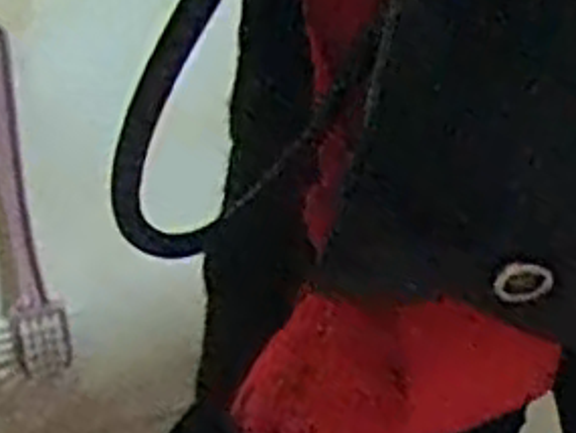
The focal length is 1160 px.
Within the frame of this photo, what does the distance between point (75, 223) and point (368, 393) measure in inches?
15.45

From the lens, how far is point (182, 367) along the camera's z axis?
2.251 ft

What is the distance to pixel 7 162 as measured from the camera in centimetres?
62.6

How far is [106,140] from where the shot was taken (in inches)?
25.42

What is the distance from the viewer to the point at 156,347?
67.5cm

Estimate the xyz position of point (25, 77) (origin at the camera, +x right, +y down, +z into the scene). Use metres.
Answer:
(-0.141, -0.075, 0.616)

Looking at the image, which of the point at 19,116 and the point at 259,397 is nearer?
the point at 259,397

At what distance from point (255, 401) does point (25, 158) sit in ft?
1.266

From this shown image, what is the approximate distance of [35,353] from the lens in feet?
2.023

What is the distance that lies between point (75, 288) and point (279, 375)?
0.382 metres

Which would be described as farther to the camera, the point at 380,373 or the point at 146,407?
the point at 146,407

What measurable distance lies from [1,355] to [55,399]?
1.53 inches

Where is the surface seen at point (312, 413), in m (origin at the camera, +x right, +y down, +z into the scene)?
(0.006, 0.046, 0.269)

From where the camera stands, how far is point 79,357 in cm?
63.7

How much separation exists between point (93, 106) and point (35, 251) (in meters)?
0.087

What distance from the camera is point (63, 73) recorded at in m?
0.627

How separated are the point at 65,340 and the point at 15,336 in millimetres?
29

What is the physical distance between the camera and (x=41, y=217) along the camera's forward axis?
628mm

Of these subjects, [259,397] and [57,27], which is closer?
[259,397]

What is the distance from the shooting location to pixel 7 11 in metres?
0.605

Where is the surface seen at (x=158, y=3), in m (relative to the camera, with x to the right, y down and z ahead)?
(-0.074, -0.121, 0.659)
